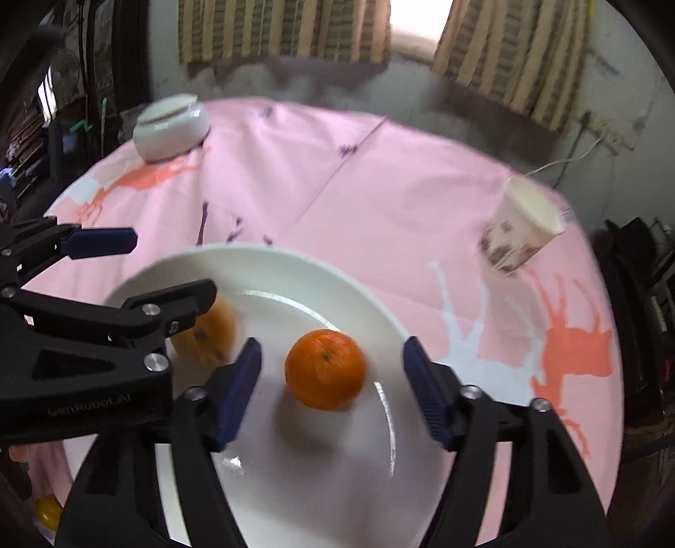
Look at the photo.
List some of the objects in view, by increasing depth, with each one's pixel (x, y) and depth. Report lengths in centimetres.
- white plate: [372, 474], 11.8 cm
- paper cup: [525, 220], 17.0 cm
- white ceramic jar: [170, 127], 28.2 cm

